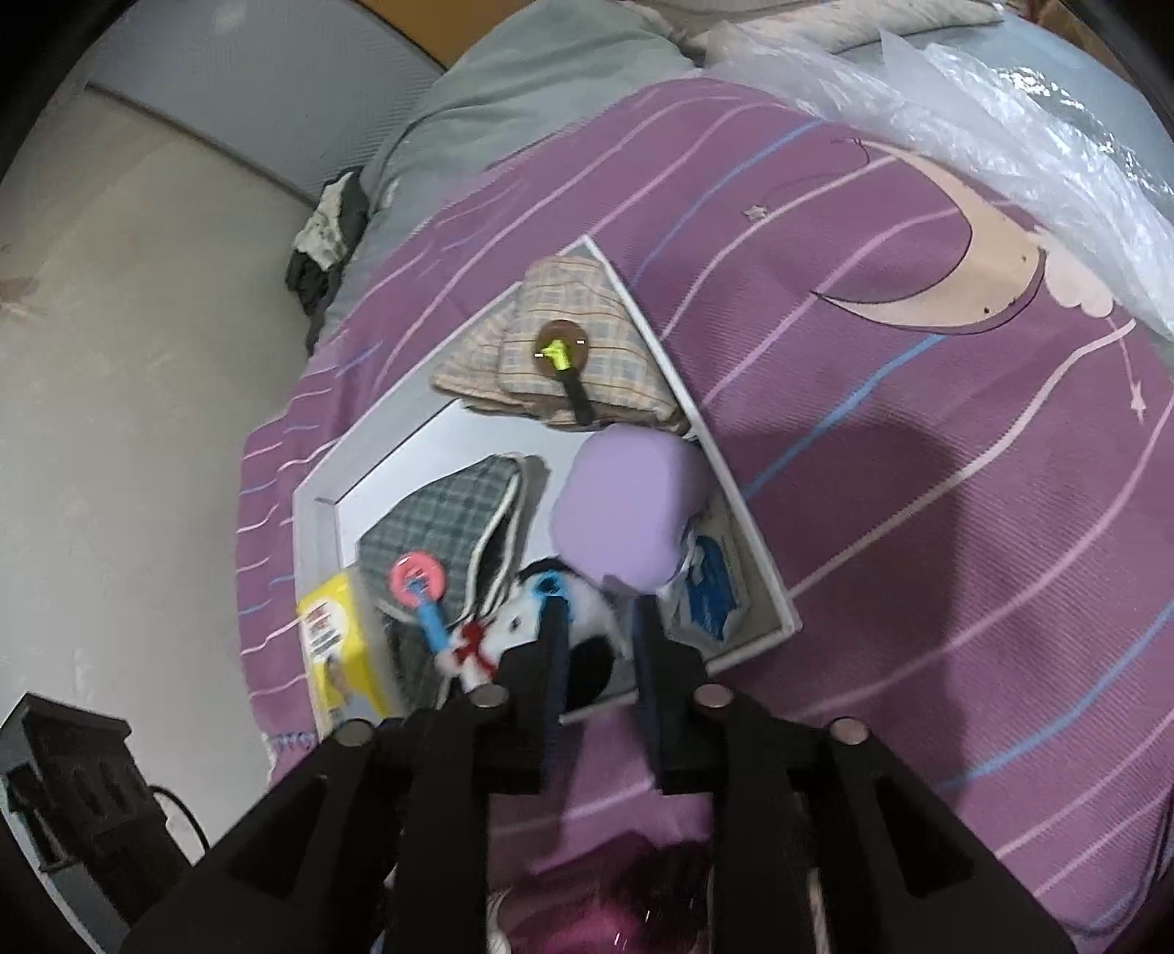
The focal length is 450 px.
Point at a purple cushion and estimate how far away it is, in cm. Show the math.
Pixel: (633, 488)
Opposite edges: (597, 585), (660, 431)
Span in pixels = √((660 - 597)² + (585 - 431)²) = 166 px
Actual span ≈ 6.0 cm
Distance from the camera = focal length · actual span / span in pixels = 450 · 6.0 / 166 = 16.3 cm
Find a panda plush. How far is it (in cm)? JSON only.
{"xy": [478, 643], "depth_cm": 16.6}
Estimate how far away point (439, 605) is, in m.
0.18
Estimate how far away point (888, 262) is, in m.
0.13
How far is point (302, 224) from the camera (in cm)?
71.2
